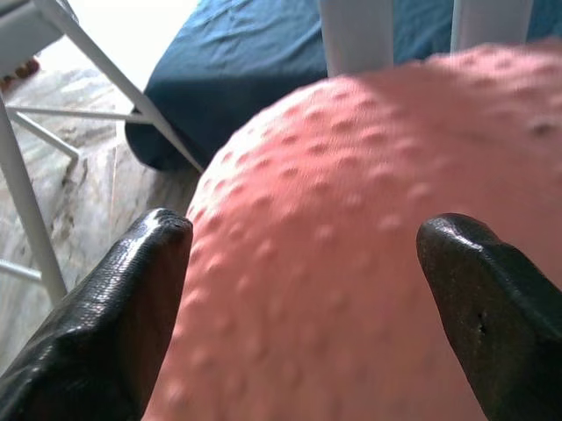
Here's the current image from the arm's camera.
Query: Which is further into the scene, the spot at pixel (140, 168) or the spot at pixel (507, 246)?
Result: The spot at pixel (140, 168)
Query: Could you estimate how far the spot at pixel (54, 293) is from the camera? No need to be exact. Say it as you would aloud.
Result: Forty-five centimetres
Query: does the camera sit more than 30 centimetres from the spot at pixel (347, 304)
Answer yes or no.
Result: No
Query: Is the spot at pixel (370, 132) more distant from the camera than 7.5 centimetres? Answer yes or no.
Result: Yes
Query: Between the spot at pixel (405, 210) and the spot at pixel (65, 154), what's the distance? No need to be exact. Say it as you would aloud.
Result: One hundred centimetres
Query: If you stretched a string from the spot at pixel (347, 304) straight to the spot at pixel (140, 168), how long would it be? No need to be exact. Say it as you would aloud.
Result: Eighty-three centimetres
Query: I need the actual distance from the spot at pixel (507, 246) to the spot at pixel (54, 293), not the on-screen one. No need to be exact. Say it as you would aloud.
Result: Fifty-one centimetres
